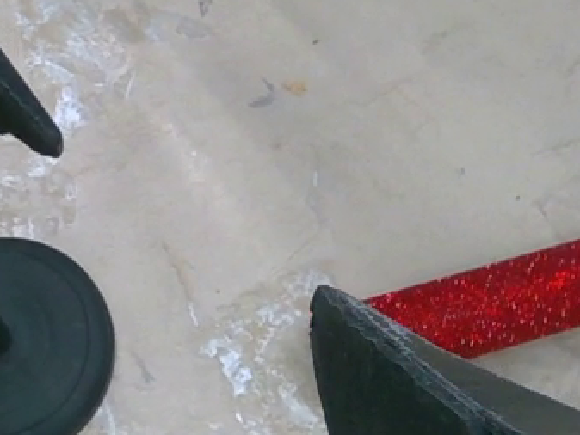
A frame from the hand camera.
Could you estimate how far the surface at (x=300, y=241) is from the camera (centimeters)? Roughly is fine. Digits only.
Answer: 39
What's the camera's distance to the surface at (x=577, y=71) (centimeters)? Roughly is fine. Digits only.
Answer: 47
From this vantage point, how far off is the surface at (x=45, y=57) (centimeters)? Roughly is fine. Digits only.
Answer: 41
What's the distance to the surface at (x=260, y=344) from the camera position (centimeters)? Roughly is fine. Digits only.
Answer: 37
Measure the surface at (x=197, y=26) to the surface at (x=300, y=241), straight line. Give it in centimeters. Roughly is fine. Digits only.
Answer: 14
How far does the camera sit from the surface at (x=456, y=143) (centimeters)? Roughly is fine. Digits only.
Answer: 43
